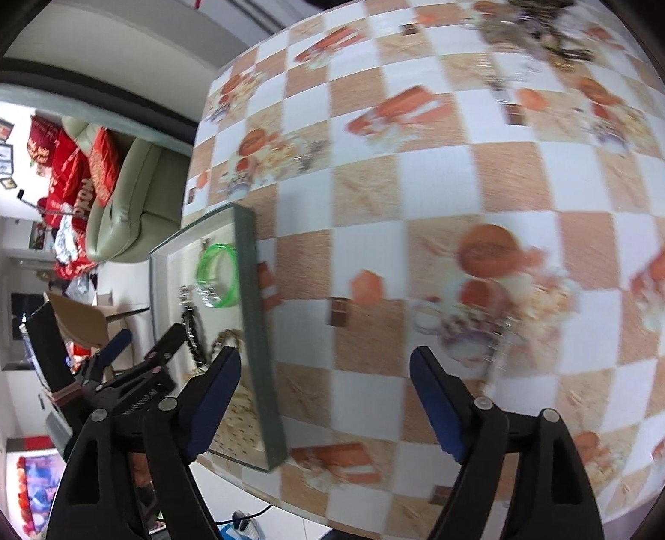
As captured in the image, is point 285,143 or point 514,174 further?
point 285,143

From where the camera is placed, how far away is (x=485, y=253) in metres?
0.176

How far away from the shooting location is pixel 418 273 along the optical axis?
0.655 ft

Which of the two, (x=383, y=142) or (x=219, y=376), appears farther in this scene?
(x=383, y=142)

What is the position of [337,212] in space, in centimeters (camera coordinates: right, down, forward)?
(0.4, -5.2, 23.8)

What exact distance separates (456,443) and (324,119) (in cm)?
29.5

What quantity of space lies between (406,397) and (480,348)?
0.236ft

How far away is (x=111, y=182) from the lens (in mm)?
902

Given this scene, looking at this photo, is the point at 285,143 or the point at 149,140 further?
the point at 149,140

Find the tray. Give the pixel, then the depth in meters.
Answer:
(257, 332), 0.248 meters

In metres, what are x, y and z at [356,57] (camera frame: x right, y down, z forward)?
(0.031, -0.261, 0.244)

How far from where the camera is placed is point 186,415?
0.065 metres

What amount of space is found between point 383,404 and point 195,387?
0.168 metres

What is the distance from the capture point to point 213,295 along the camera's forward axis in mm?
301

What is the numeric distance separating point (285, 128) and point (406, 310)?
0.243 meters

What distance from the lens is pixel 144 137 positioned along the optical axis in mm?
707

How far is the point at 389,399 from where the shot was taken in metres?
0.198

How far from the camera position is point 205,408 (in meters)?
0.073
